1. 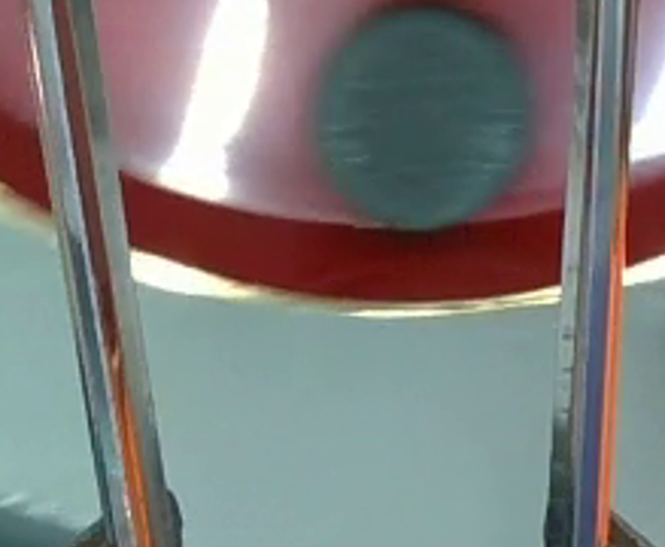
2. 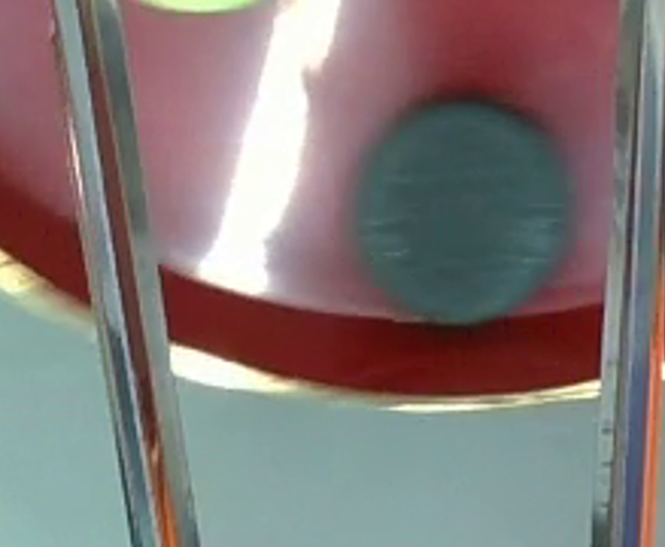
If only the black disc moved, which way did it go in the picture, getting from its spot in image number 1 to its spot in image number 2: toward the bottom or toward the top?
toward the bottom

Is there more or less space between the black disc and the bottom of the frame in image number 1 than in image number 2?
more

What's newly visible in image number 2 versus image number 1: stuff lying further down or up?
up

